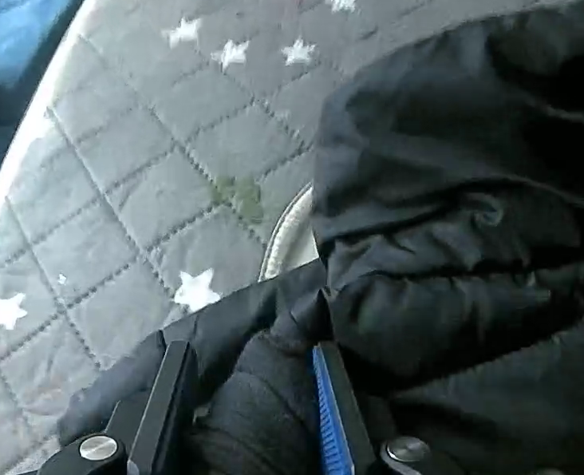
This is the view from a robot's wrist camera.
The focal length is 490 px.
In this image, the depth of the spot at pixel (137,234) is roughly 31.7 centimetres.
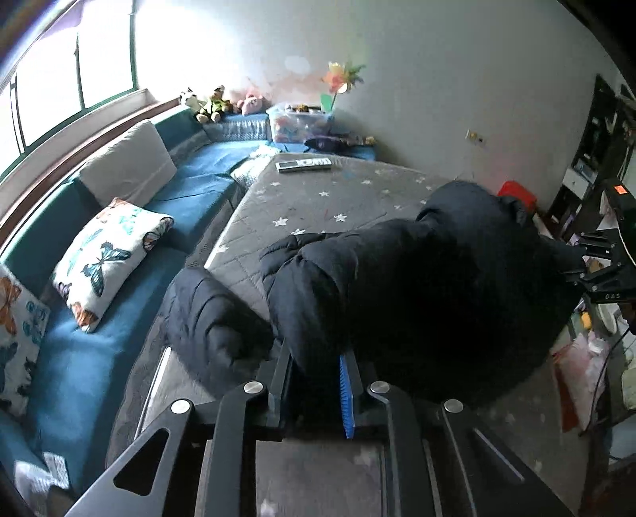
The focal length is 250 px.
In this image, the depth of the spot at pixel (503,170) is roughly 156.6 centimetres.
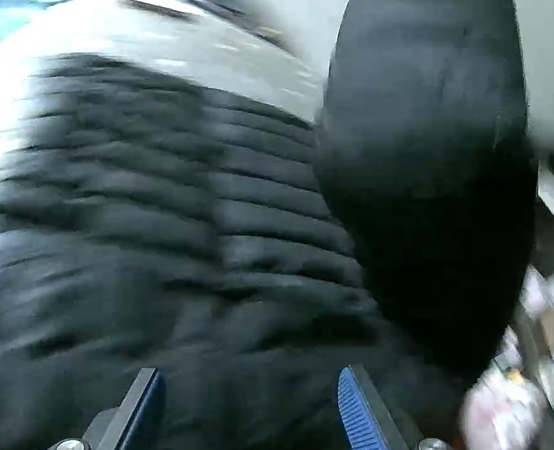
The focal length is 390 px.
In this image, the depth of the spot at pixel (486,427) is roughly 70.5 centimetres.
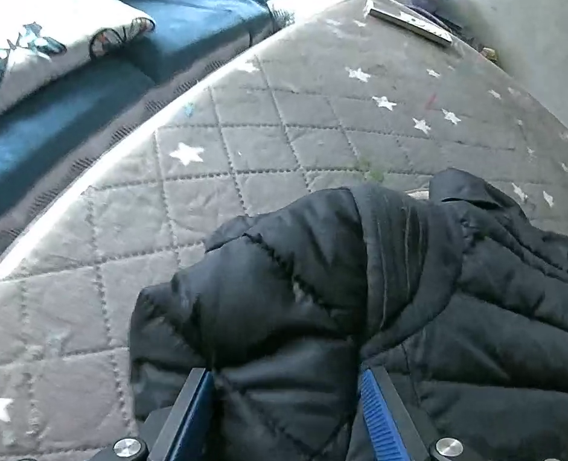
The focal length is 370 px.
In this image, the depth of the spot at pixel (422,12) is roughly 132.6 centimetres.
